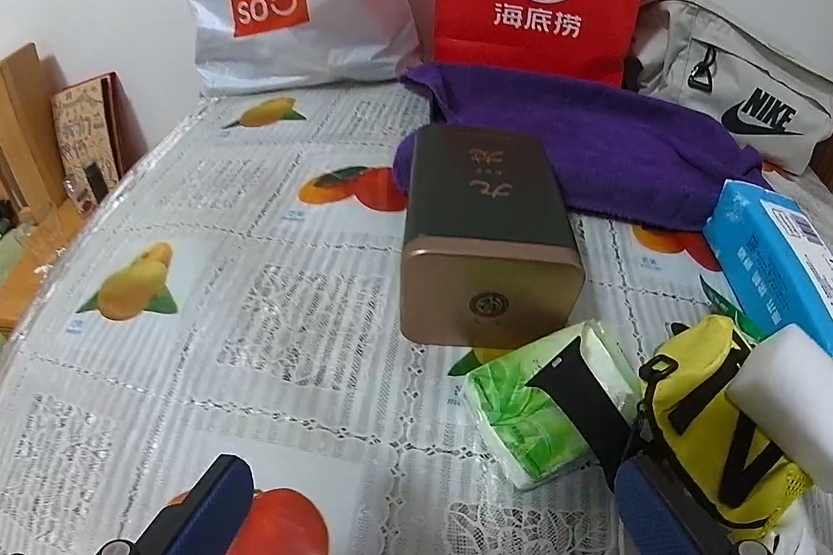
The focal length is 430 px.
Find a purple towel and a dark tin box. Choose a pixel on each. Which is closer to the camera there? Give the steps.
Purple towel: pixel (584, 142), depth ≈ 36.2 cm
Dark tin box: pixel (485, 227), depth ≈ 18.2 cm
Depths: 18.2 < 36.2
Answer: dark tin box
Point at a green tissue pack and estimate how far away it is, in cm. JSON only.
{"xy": [534, 410], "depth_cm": 17.1}
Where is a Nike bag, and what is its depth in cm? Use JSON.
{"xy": [746, 93], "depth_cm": 36.7}
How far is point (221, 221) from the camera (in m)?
0.27
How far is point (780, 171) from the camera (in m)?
0.43
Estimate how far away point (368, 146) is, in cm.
33.0
